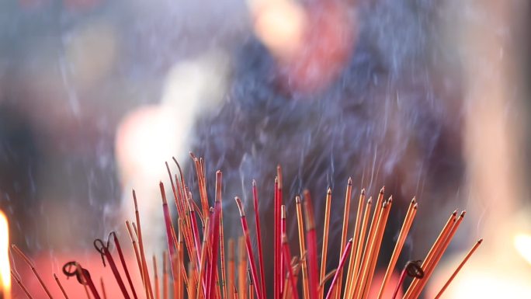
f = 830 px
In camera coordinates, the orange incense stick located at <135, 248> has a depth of 917 mm.
